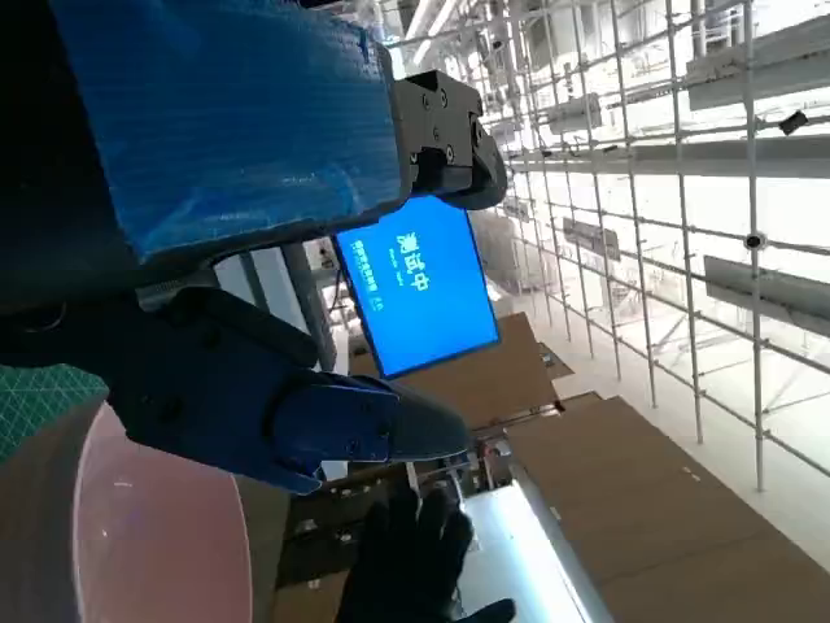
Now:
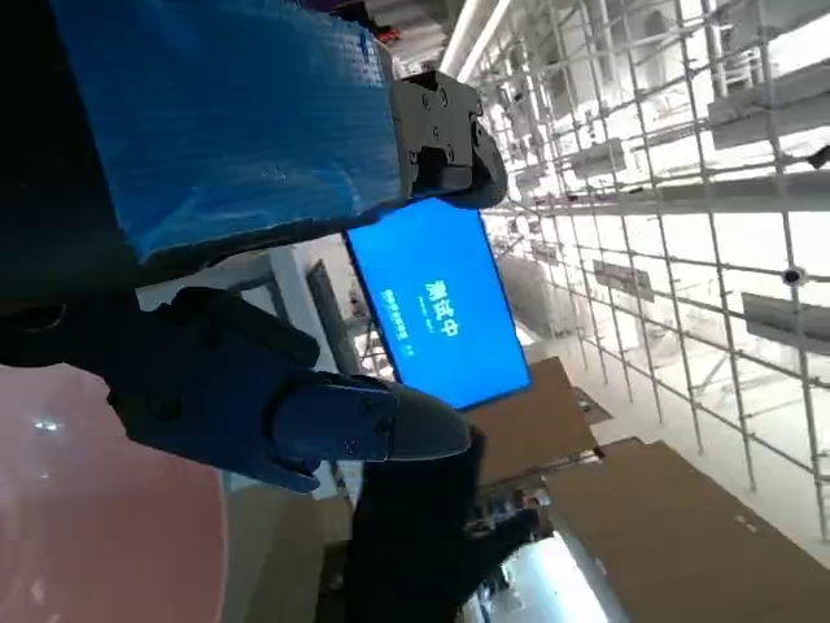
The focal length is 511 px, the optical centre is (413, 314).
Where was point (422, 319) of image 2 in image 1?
[392, 272]
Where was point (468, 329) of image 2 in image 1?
[439, 284]
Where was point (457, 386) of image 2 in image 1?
[425, 340]
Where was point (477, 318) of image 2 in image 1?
[449, 275]
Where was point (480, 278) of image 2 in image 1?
[452, 232]
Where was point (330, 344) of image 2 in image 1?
[297, 295]
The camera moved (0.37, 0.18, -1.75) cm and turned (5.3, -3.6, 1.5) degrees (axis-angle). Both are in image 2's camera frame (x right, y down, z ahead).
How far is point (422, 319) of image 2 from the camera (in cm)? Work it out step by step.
In image 1: (392, 272)
Lens distortion: small
Corrected for the turn = (392, 272) rotated by (-5.3, 3.6, -1.5) degrees = (424, 320)
Parallax in x = 424 - 422 = 2 px, too small to triangulate
Depth by eye ≈ 137.0 cm
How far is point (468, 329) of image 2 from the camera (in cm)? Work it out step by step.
In image 1: (439, 284)
Lens distortion: small
Corrected for the turn = (439, 284) rotated by (-5.3, 3.6, -1.5) degrees = (471, 330)
Parallax in x = 471 - 468 = 3 px, too small to triangulate
Depth by eye ≈ 139.7 cm
